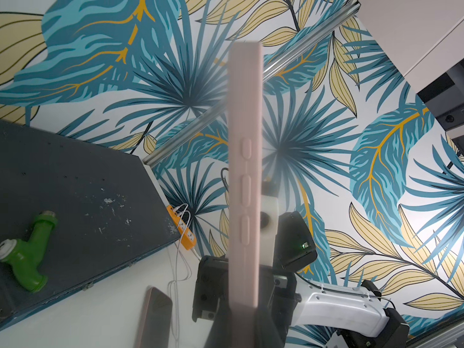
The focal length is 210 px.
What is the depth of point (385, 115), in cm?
73.2
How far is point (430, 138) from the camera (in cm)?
70.3
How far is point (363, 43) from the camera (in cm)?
75.3
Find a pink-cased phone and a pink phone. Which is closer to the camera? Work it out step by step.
Pink-cased phone: at (243, 230), depth ≈ 7.5 cm
Pink phone: at (156, 316), depth ≈ 46.1 cm
Comparison: 7.5 < 46.1
Closer: pink-cased phone
